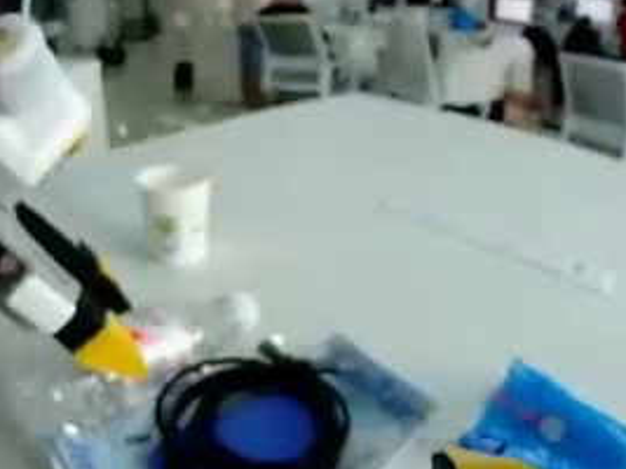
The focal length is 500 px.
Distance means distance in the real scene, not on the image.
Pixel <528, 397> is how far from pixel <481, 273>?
Around 8.4 inches, point to point.
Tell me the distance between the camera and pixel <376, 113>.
Roughly 43.6 inches from the viewpoint.
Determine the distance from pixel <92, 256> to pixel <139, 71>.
Best guess: 193.2 inches.
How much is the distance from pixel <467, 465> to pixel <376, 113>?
I'd say 41.8 inches.
